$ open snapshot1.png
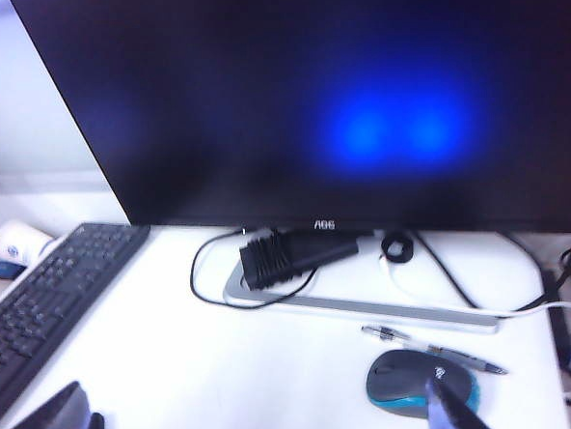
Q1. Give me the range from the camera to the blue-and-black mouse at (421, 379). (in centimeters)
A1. About 37.6 cm from the camera.

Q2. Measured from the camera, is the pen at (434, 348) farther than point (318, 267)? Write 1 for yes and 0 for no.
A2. 0

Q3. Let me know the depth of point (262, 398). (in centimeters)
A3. I'd estimate 43.5 cm.

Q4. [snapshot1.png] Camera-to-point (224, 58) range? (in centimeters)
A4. Its depth is about 39.2 cm.

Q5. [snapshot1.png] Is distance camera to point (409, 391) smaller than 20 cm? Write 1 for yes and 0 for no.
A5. 0

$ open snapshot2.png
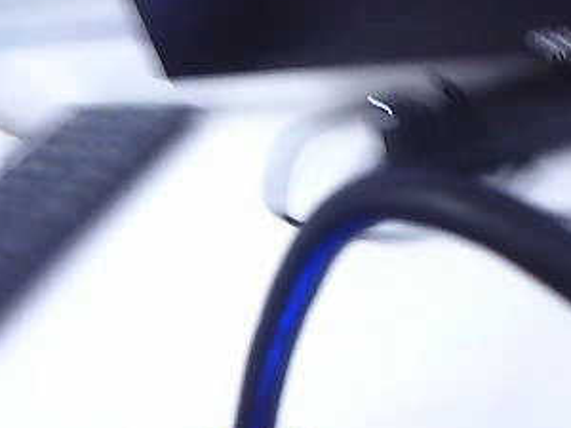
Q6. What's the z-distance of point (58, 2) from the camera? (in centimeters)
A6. 73.2 cm.

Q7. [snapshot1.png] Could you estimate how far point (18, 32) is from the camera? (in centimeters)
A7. 58.2 cm.

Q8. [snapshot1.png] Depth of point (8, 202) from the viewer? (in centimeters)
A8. Looks like 79.3 cm.

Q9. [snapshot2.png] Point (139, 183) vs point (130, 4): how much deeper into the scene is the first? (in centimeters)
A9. 10.2 cm more distance.

